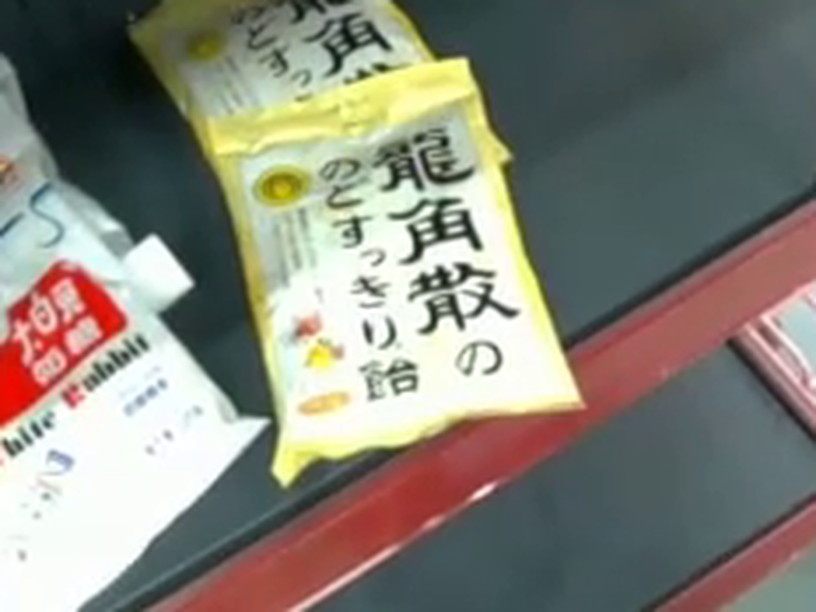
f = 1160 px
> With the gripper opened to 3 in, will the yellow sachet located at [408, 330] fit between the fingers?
Nope.
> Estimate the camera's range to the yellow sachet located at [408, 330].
Roughly 19.6 in.
